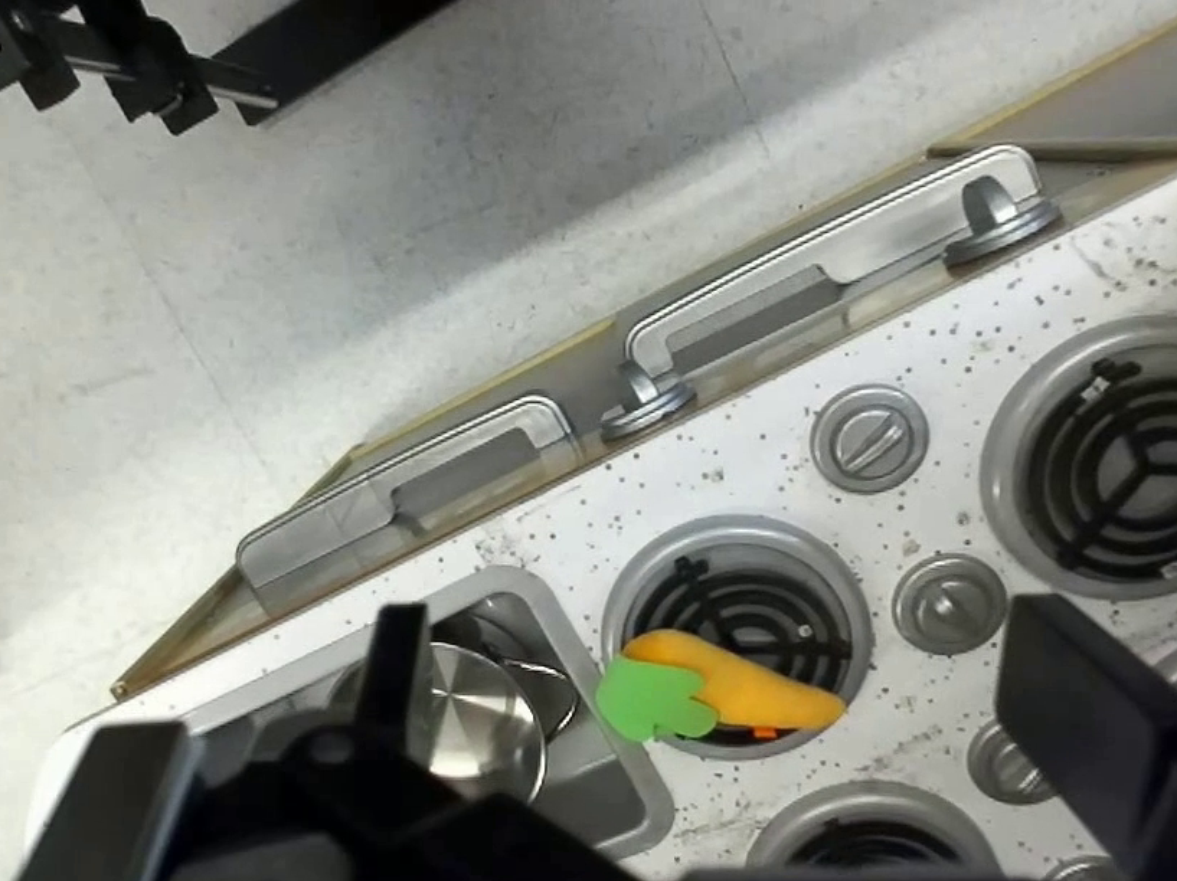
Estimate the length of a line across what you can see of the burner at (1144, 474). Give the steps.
True size ≈ 12.8 cm
Edge pixels: (1119, 323), (1165, 591)
Size in the image = sqrt((1165 - 1119)^2 + (591 - 323)^2) = 272 px
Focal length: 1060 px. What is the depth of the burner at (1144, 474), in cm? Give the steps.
Distance from the camera = focal length * true size / size in the image = 1060 * 12.8 / 272 = 49.9 cm
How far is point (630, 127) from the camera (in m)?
1.02
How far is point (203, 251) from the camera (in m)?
1.12
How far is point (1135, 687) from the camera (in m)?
0.13
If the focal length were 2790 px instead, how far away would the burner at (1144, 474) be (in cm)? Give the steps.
Distance from the camera = focal length * true size / size in the image = 2790 * 12.8 / 272 = 131.3 cm
